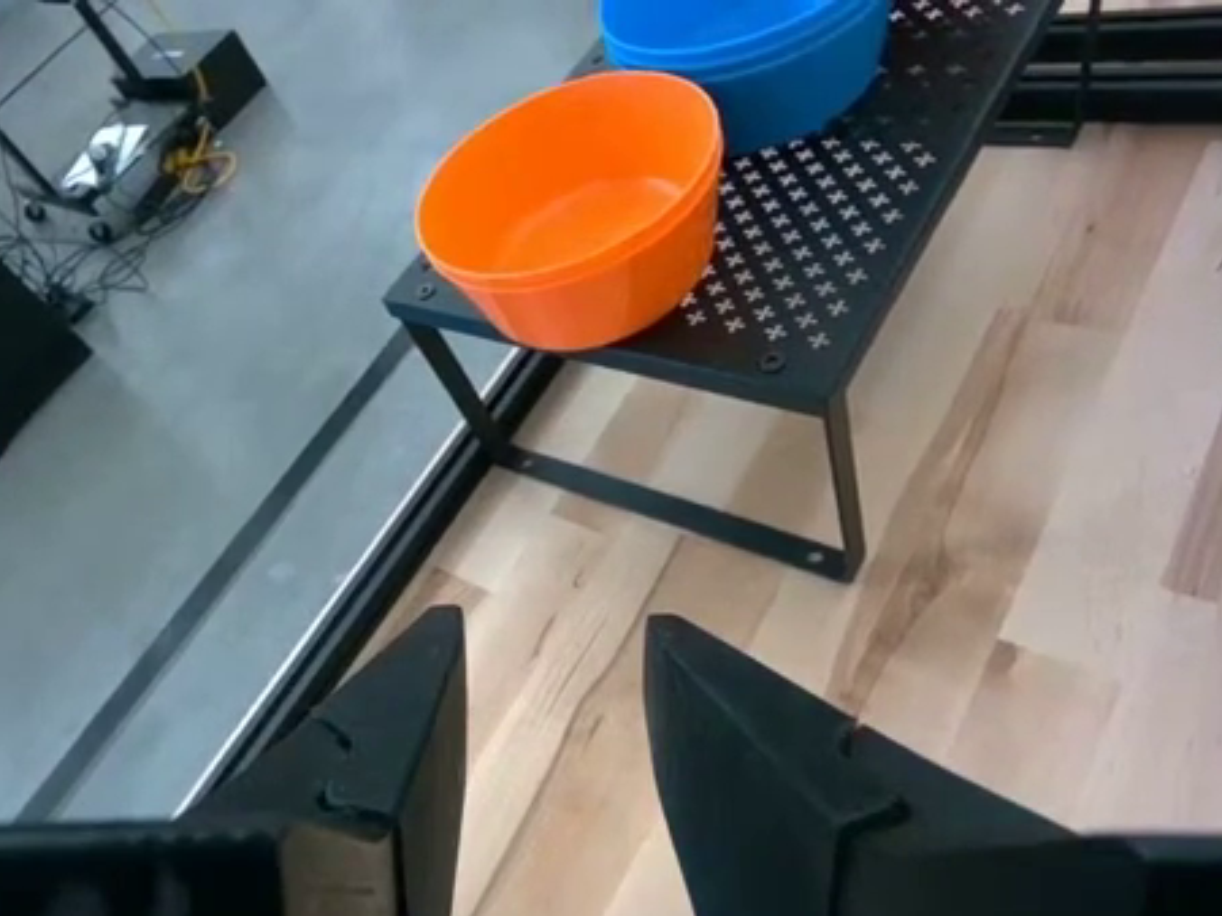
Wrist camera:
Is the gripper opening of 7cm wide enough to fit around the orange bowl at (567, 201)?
no
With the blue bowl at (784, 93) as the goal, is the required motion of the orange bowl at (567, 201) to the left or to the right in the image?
right
